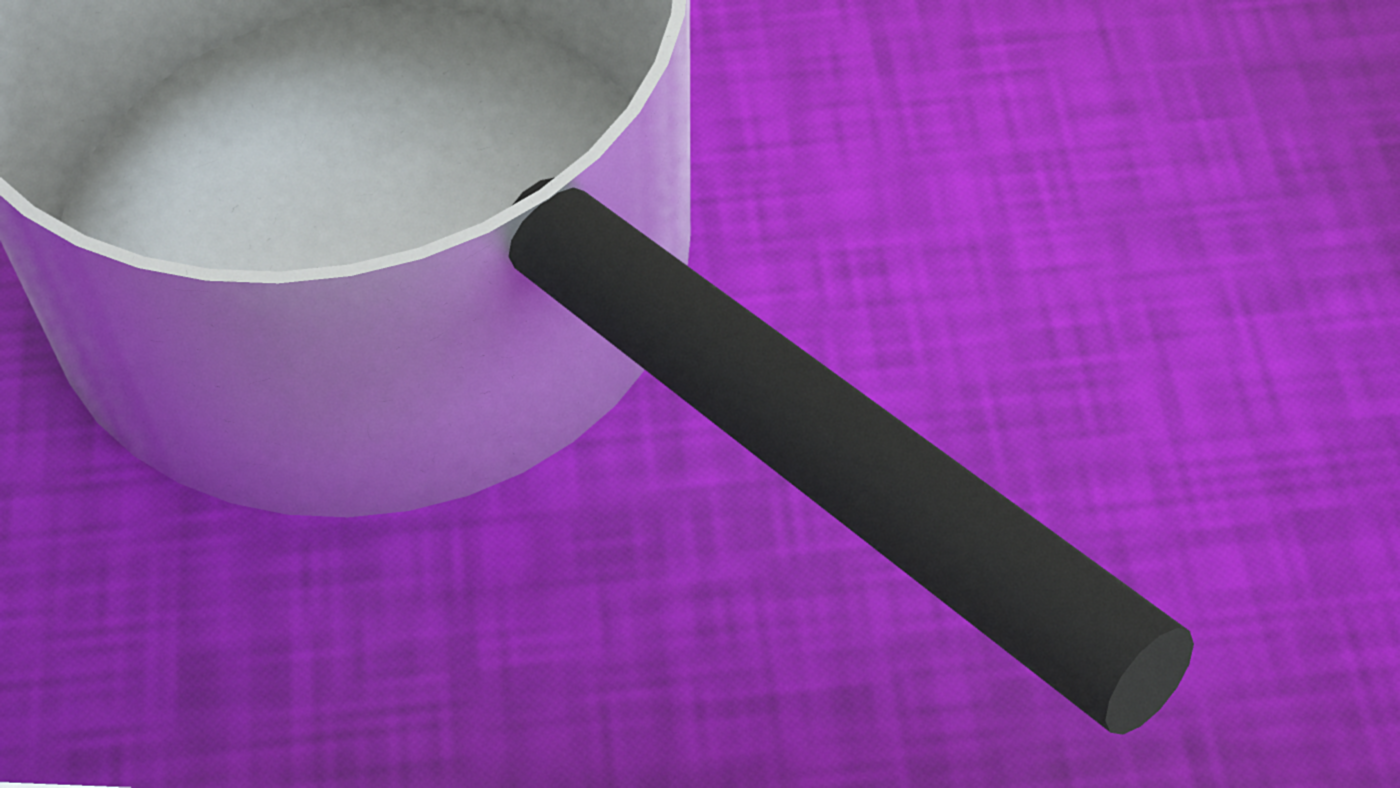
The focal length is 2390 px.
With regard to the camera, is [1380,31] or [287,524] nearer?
[287,524]

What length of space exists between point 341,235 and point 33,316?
7.9 centimetres

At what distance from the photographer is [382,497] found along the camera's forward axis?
1.835ft

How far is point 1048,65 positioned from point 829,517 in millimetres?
154

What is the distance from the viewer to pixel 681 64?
20.98 inches

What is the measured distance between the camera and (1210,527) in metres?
0.557

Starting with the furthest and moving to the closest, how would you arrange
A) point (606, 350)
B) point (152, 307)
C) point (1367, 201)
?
point (1367, 201)
point (606, 350)
point (152, 307)

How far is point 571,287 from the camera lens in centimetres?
48.6

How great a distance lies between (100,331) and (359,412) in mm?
59

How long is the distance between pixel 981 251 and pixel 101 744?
0.804 ft

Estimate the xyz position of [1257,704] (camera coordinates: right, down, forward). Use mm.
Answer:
(124, 69, 531)

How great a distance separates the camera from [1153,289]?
1.958 feet

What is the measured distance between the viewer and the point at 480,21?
649 millimetres

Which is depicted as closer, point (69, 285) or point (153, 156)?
point (69, 285)

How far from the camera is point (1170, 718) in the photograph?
0.530m

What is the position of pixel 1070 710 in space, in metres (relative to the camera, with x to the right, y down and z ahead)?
(0.082, 0.070, 0.532)

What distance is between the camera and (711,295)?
47.2cm
